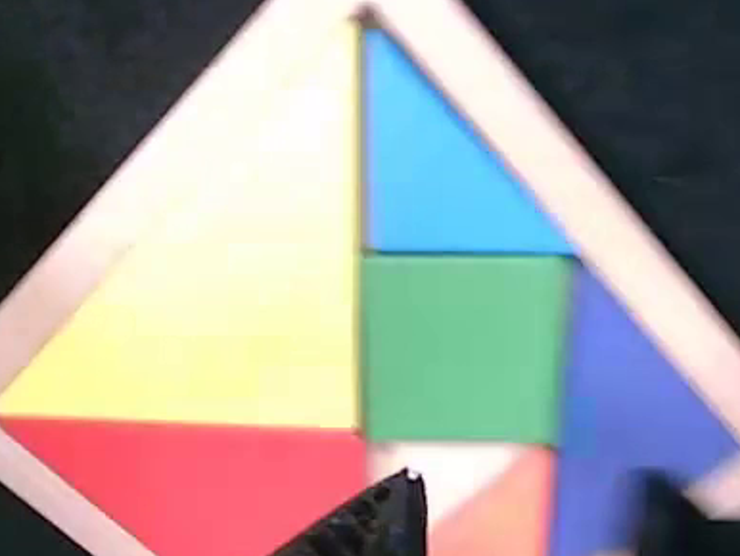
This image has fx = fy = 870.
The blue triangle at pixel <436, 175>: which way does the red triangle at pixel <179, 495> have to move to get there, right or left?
Right.
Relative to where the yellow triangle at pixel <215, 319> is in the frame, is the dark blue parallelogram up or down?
Down.
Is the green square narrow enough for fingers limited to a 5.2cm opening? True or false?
True.
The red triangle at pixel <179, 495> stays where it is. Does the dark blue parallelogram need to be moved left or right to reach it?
Left.
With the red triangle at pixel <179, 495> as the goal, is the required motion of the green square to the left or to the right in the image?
Left.
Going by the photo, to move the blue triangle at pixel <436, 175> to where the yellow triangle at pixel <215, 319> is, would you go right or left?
Left.
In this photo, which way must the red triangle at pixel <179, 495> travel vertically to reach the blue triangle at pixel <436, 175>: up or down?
Up.
